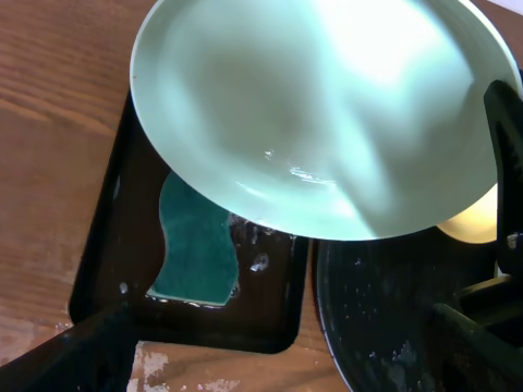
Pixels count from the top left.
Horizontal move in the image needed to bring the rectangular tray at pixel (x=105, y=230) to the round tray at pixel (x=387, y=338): right.
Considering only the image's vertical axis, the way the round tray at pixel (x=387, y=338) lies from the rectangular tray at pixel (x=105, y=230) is down.
